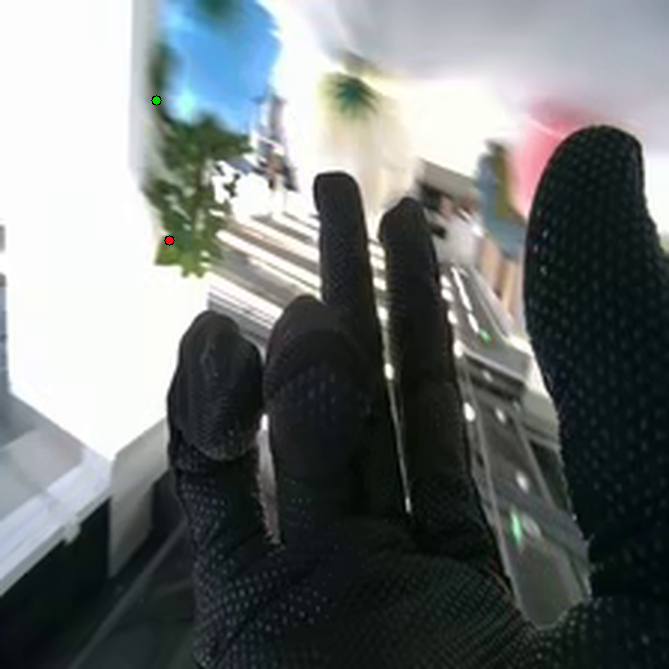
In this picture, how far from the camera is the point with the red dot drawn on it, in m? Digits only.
3.34
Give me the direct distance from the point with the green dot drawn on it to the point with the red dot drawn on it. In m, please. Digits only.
0.74
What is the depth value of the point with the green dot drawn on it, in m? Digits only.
3.15
